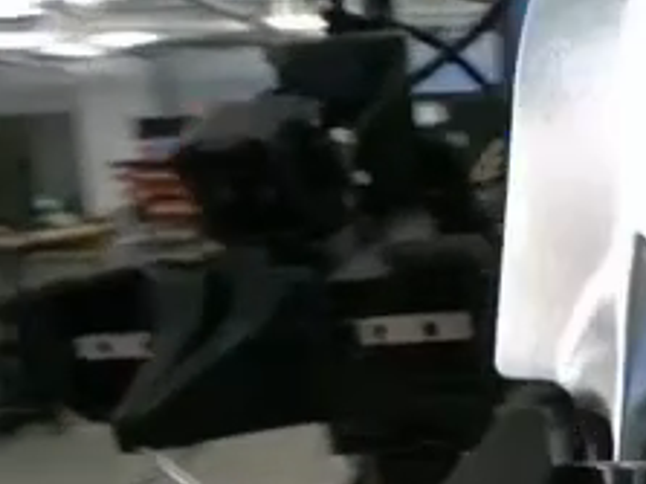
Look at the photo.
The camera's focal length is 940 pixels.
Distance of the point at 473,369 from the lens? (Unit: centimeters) 37.0 cm
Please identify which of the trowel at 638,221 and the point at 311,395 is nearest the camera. the trowel at 638,221
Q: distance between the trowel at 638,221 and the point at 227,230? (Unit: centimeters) 26.8 cm
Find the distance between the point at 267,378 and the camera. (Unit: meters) 0.344 m
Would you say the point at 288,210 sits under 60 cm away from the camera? yes
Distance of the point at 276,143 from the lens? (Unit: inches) 13.4 in
